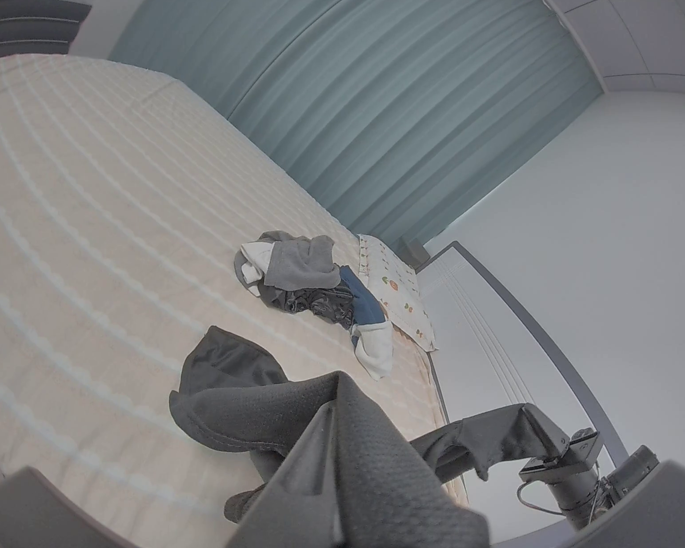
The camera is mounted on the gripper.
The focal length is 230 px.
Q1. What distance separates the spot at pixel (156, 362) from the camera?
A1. around 23.6 centimetres

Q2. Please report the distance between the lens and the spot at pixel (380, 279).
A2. around 90.5 centimetres

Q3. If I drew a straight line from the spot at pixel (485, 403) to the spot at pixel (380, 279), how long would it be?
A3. around 58.4 centimetres

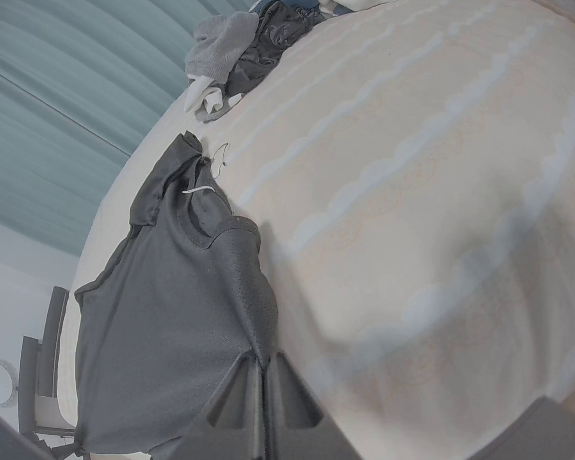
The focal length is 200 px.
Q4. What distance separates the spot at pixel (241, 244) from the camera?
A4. around 11.7 centimetres

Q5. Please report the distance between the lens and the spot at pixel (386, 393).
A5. around 7.1 centimetres

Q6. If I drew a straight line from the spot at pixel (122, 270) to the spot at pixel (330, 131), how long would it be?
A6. around 35.0 centimetres

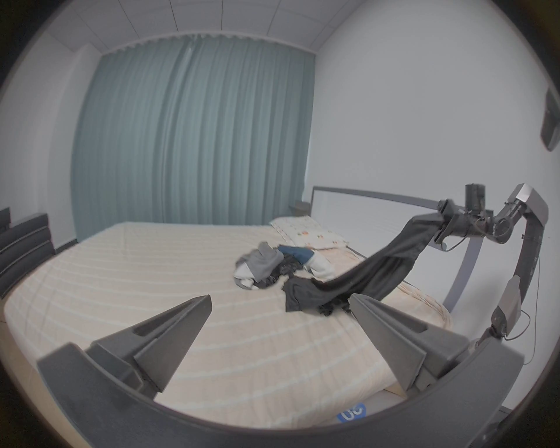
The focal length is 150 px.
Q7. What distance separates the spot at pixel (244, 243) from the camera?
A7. around 104.2 centimetres

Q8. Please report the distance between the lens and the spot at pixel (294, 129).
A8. around 169.8 centimetres

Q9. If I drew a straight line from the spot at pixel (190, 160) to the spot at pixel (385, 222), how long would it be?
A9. around 187.6 centimetres

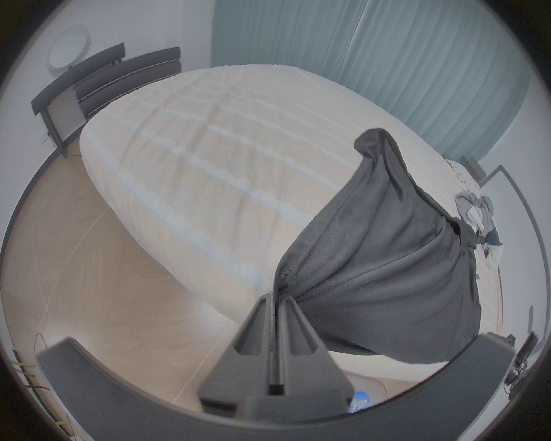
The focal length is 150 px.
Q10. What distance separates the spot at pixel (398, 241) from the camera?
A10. around 15.5 centimetres

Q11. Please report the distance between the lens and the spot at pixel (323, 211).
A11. around 16.5 centimetres

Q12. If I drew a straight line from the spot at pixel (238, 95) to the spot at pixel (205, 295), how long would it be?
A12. around 40.2 centimetres

